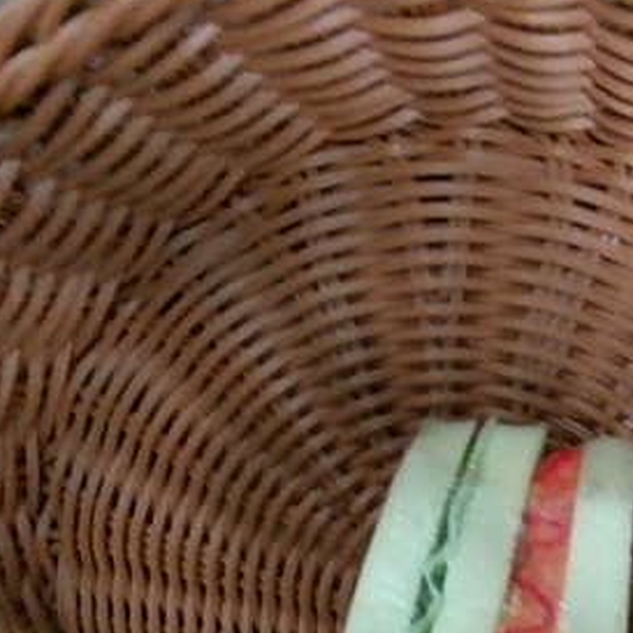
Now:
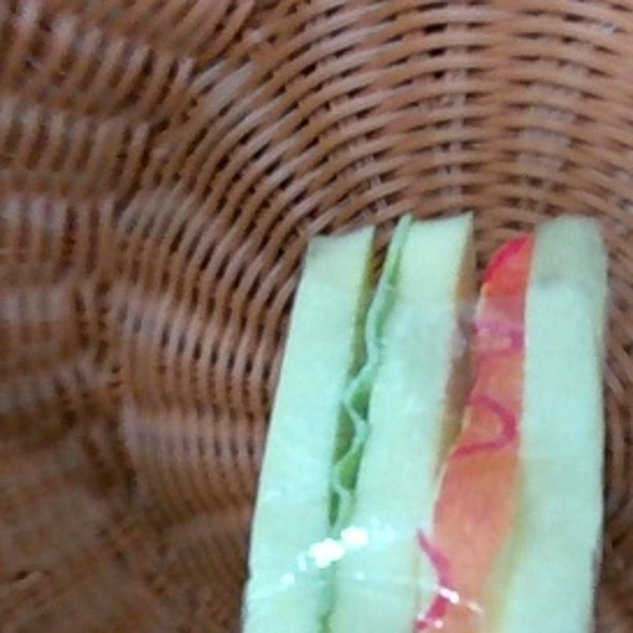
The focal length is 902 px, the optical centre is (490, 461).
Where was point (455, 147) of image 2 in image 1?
[449, 343]
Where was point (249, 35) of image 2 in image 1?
[237, 203]
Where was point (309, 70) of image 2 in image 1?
[299, 246]
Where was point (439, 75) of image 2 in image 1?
[437, 269]
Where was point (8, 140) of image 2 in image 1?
out of view
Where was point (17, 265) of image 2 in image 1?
out of view
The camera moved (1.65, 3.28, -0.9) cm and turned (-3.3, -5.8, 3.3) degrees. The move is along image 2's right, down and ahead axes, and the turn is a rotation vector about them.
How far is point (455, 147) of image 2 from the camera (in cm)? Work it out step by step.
Match in image 1: (449, 343)
Lens distortion: small
Corrected for the turn = (449, 343) rotated by (3.3, 5.8, -3.3) degrees = (532, 290)
Disparity in y = 290 − 147 = 143 px
Pixels from centre = 290 − 461 = -171 px
Depth = (focal length × move down − pixels from centre × move ahead) ÷ disparity = (902 × 3.28 − (-171) × (-0.9)) ÷ 143 = (2958.56 − 153.9) ÷ 143 = 2804.66 ÷ 143 = 19.6 cm
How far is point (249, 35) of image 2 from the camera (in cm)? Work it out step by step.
Match in image 1: (237, 203)
Lens distortion: small
Corrected for the turn = (237, 203) rotated by (3.3, 5.8, -3.3) degrees = (314, 165)
Disparity in y = 165 − 35 = 130 px
Pixels from centre = 165 − 461 = -296 px
Depth = (focal length × move down − pixels from centre × move ahead) ÷ disparity = (902 × 3.28 − (-296) × (-0.9)) ÷ 130 = (2958.56 − 266.4) ÷ 130 = 2692.16 ÷ 130 = 20.7 cm
